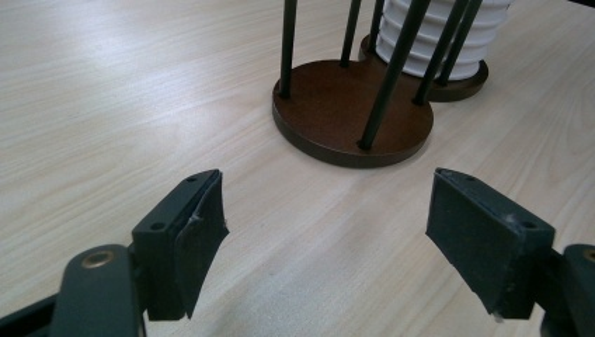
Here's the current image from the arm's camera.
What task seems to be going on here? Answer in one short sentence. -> The gripper seems to be working near a rack with upright rods, perhaps to put something in it or take something out.
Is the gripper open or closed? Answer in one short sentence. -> The gripper is open.
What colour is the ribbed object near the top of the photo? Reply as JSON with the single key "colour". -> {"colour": "white"}
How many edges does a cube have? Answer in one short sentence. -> A cube has twelve edges.
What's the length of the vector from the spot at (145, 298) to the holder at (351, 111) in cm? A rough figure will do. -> 16 centimetres
